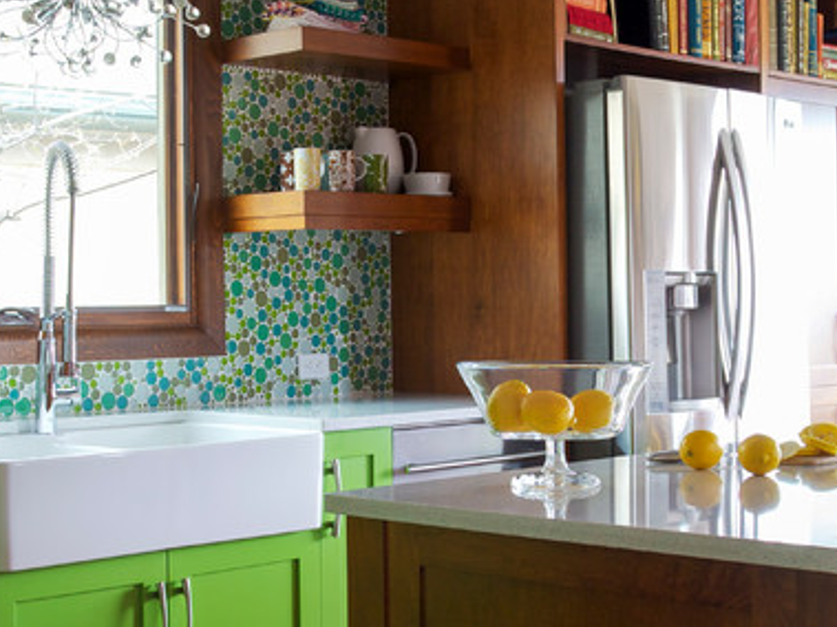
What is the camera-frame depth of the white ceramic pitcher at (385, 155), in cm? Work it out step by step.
Edges: (385, 125), (385, 192)
True size across the line of sight ≈ 19.1 cm
Size in pixels = 192 − 125 = 67 px
Focal length ≈ 1640 px
Depth = focal length × true size / size in pixels = 1640 × 19.1 / 67 = 467.5 cm
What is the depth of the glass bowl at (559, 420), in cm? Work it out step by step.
Edges: (458, 370), (649, 370)
True size across the line of sight ≈ 28.3 cm
Size in pixels = 649 − 458 = 191 px
Depth = focal length × true size / size in pixels = 1640 × 28.3 / 191 = 243.0 cm
